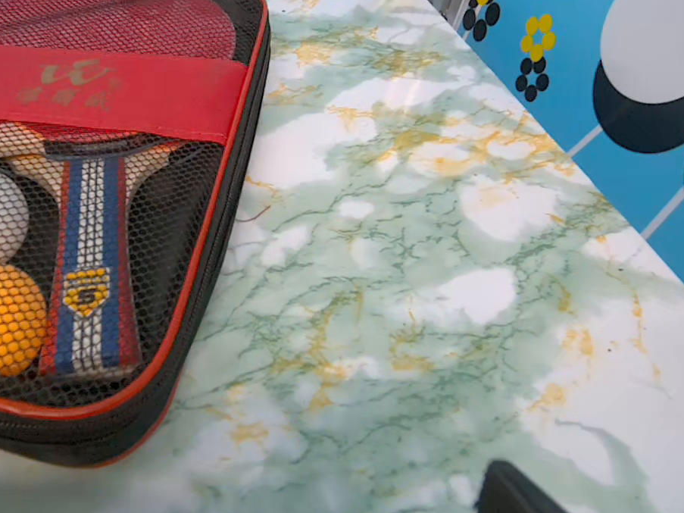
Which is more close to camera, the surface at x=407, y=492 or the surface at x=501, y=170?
The surface at x=407, y=492.
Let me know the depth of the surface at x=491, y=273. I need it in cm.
26.3 cm.
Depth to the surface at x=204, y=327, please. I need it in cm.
20.1 cm.
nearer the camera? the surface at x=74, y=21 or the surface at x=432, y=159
The surface at x=74, y=21.
